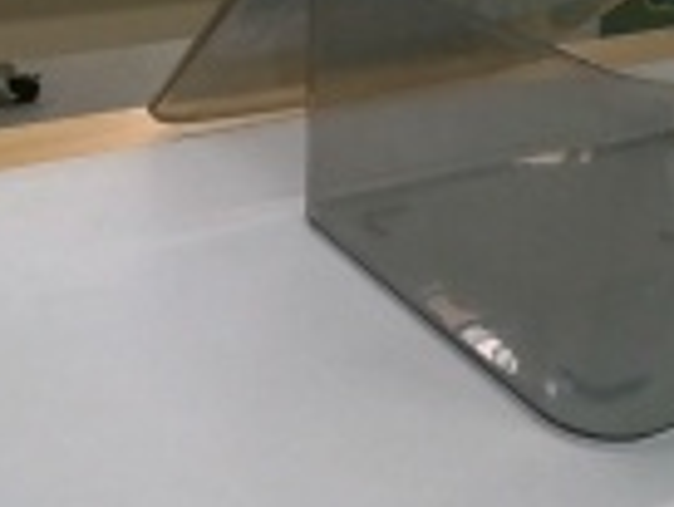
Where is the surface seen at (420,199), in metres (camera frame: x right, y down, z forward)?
(0.024, -0.016, 0.318)

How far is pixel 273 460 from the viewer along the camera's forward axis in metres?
0.269

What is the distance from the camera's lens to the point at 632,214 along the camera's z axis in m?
0.250

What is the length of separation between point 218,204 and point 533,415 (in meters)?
0.158

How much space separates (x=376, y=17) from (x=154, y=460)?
14.3 centimetres

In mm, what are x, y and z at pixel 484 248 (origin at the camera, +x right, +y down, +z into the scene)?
(40, -1, 295)

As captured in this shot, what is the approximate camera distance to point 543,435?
28.3 centimetres

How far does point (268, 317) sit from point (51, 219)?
102 mm

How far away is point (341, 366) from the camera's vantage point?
308 mm

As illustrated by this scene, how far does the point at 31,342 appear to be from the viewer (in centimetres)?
31.0

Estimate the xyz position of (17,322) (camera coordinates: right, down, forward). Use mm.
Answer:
(-98, 21, 321)

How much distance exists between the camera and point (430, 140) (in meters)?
0.306

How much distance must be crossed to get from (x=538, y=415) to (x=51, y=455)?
129 millimetres

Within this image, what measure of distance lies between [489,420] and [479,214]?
0.183 ft

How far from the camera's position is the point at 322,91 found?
35.6 centimetres

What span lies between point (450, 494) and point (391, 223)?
0.101 metres

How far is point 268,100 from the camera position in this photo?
0.477 m

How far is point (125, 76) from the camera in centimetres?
229.4
